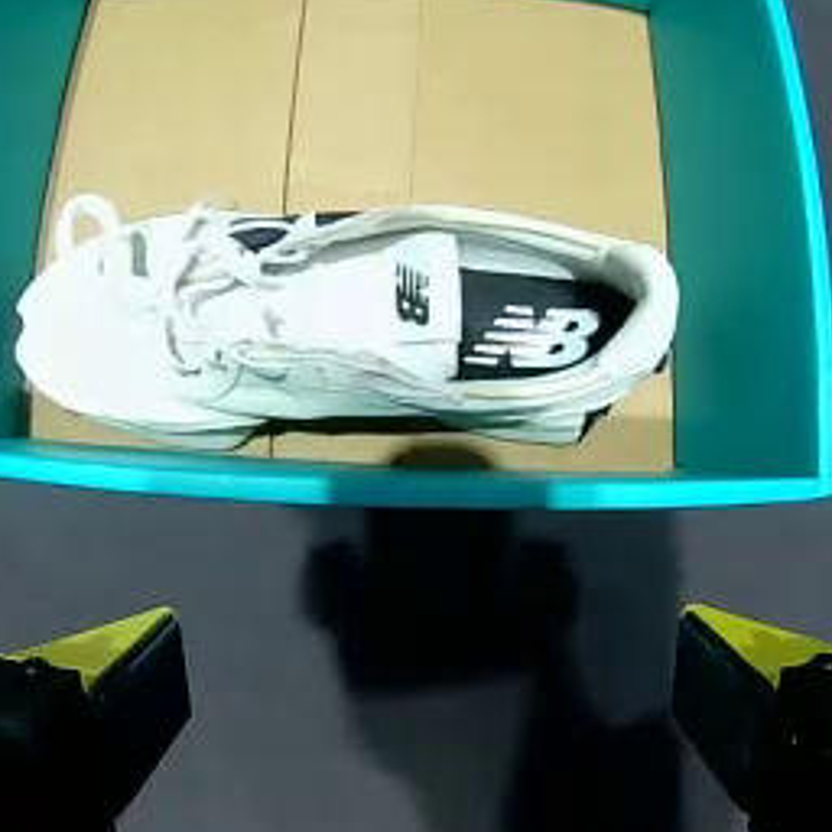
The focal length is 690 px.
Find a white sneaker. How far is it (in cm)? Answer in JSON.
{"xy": [203, 326], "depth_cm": 25.6}
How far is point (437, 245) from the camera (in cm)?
24.5
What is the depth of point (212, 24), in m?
0.357
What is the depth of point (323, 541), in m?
0.340
